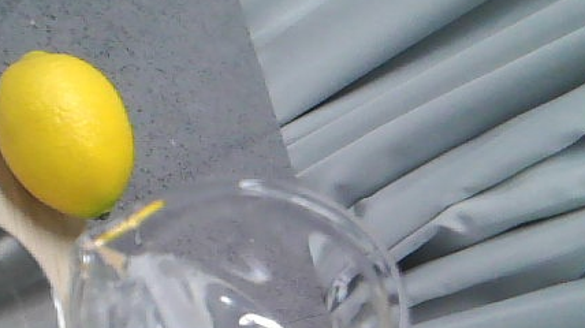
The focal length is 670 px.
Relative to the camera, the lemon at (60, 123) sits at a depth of 30.9 centimeters.
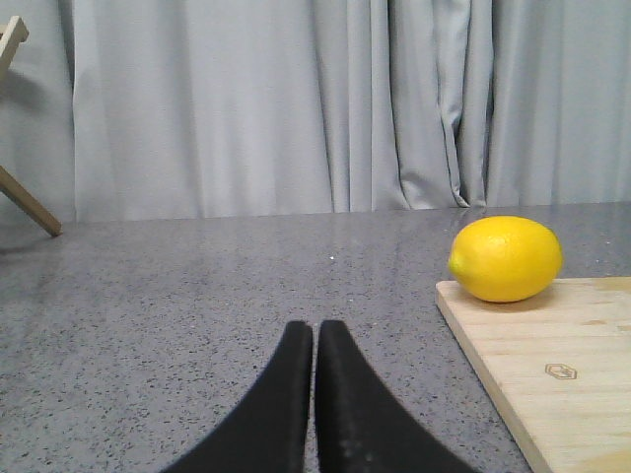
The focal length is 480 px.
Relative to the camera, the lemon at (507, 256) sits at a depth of 34.0 centimeters.
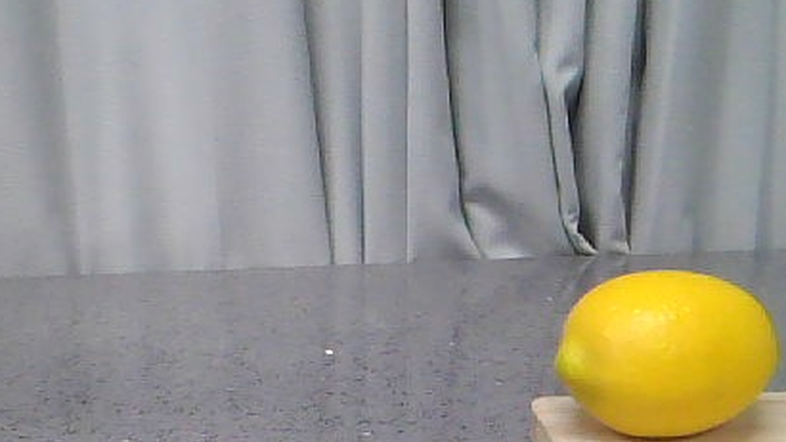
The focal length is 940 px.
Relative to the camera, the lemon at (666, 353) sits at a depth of 33.9 centimeters.
